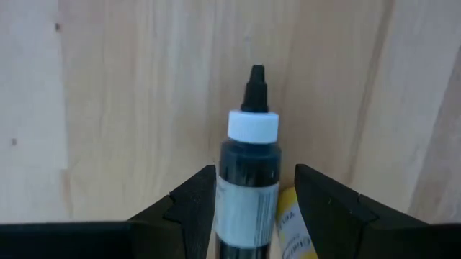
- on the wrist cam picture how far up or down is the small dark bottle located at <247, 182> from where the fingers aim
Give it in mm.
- 11 millimetres down
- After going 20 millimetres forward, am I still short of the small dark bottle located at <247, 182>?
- No
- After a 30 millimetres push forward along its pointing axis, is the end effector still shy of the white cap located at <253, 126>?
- No
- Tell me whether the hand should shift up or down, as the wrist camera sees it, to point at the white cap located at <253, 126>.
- Up
